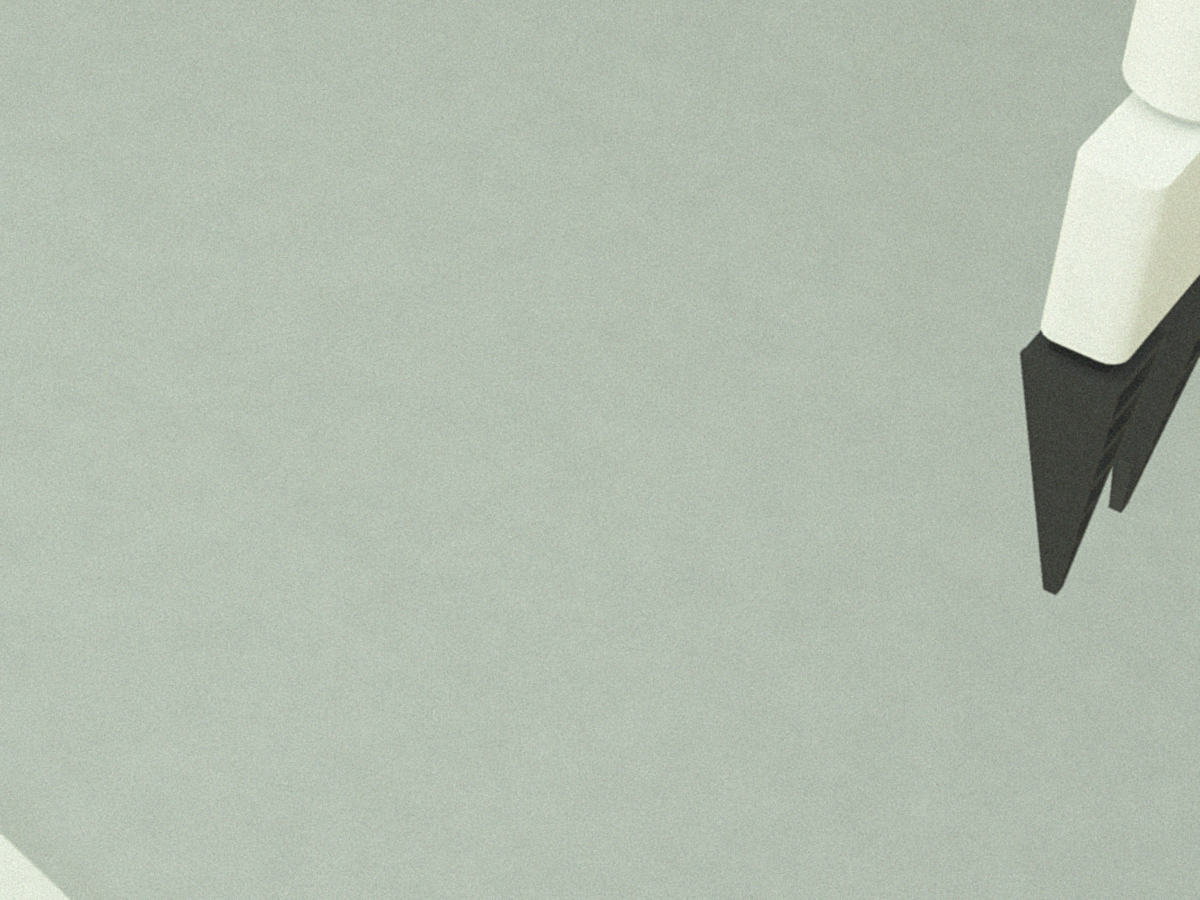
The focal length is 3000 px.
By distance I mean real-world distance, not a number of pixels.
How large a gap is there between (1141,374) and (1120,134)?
0.271ft

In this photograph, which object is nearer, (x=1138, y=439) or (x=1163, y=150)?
(x=1163, y=150)

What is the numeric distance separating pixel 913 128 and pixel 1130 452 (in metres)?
2.394

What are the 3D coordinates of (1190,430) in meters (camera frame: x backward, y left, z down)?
(-2.952, -0.580, -0.019)

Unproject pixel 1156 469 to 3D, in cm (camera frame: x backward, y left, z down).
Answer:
(-289.5, -53.6, 1.9)

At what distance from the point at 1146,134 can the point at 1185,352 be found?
11.5 centimetres

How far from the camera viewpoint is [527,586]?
2.615 meters

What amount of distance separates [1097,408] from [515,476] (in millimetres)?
1912

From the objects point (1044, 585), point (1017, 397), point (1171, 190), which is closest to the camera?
point (1171, 190)

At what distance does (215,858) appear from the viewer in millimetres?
2318

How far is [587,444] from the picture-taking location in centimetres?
277.6

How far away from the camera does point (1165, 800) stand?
254.7cm

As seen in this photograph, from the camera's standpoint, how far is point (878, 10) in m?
3.465

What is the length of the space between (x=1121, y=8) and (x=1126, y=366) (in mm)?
2826

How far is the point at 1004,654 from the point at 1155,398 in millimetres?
1767

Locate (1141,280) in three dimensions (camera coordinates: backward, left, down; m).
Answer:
(-0.798, -0.144, -0.045)

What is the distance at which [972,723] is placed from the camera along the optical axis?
2579 millimetres

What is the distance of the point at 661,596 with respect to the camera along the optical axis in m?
2.635

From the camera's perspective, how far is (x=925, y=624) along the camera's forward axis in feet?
8.747

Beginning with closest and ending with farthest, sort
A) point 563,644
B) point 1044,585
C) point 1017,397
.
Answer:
1. point 1044,585
2. point 563,644
3. point 1017,397

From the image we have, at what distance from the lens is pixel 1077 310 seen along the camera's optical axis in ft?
2.660
